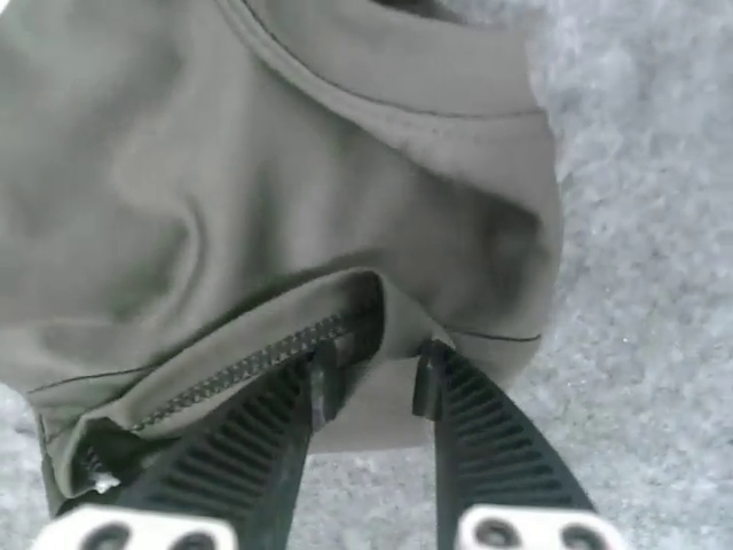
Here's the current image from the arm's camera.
The spot at pixel [488, 534] has a depth from the camera of seven centimetres.
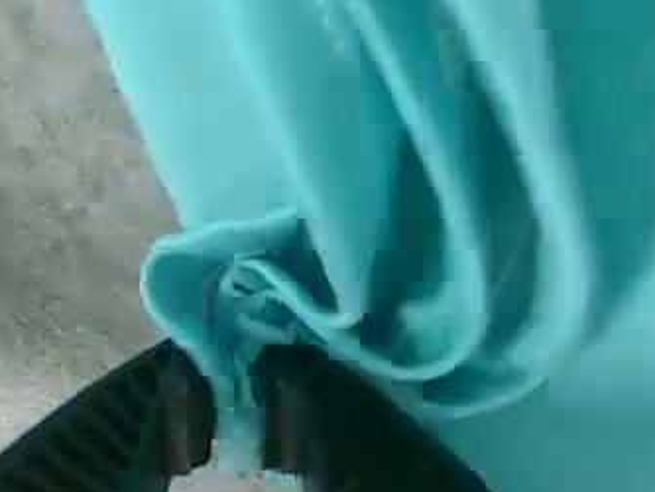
The spot at pixel [396, 445] has a depth from the camera of eleven centimetres.
